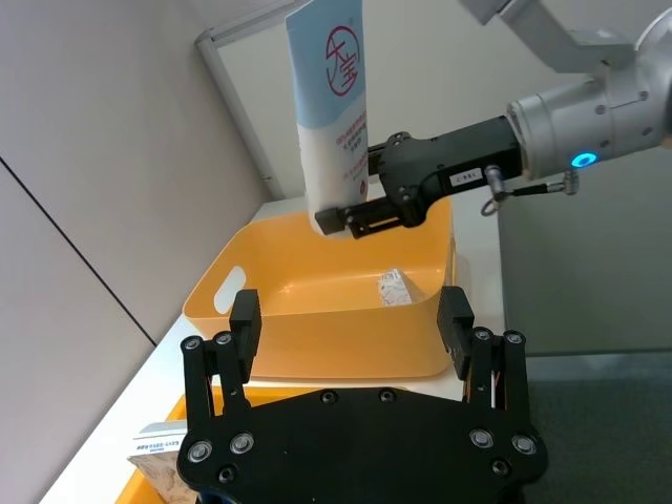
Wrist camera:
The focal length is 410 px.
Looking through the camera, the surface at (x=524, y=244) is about 89.7 cm away.
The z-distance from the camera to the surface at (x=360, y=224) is 29.2 cm.
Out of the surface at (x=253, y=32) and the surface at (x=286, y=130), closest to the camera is the surface at (x=253, y=32).
